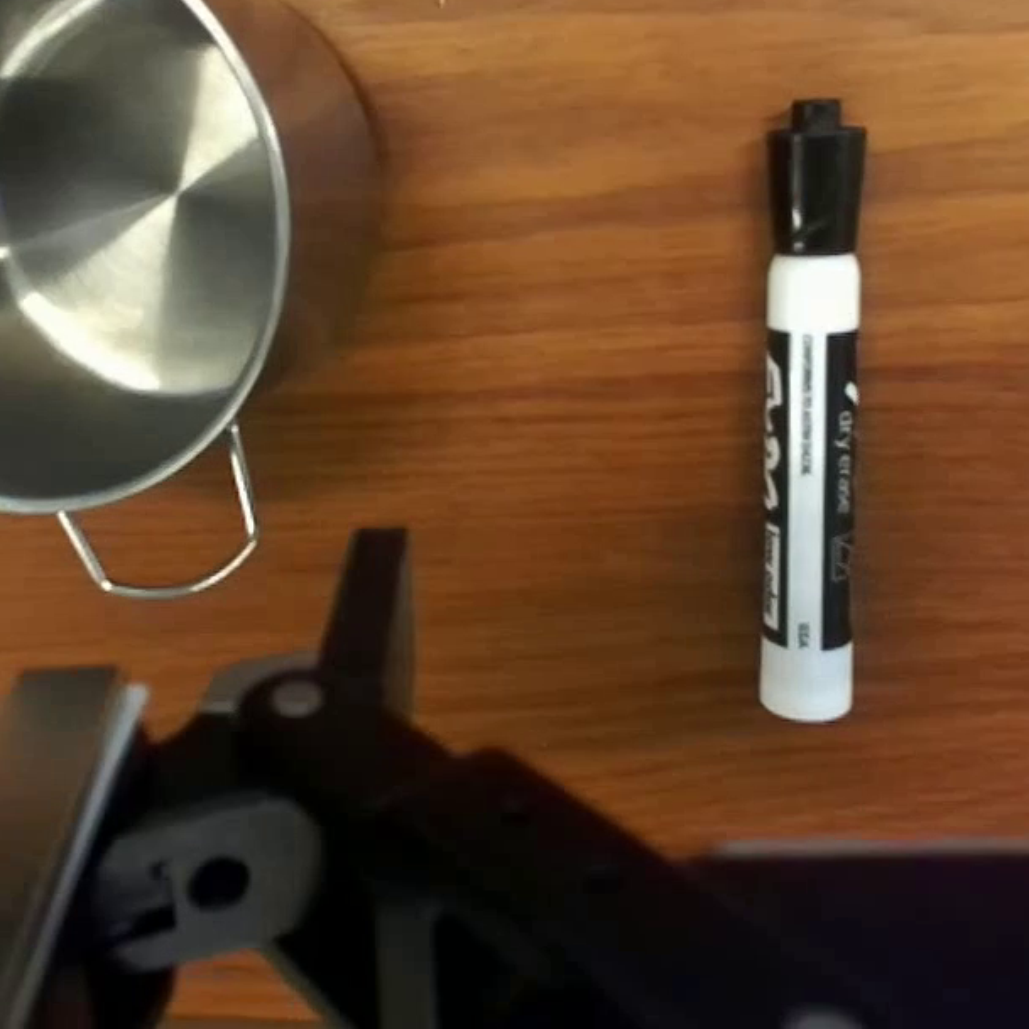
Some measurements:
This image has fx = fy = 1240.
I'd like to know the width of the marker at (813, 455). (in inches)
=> 0.8
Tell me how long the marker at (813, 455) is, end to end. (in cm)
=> 13.3
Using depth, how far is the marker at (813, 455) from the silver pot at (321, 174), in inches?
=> 4.5
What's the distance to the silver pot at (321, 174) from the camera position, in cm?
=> 21.9
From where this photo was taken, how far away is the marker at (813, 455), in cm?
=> 25.8
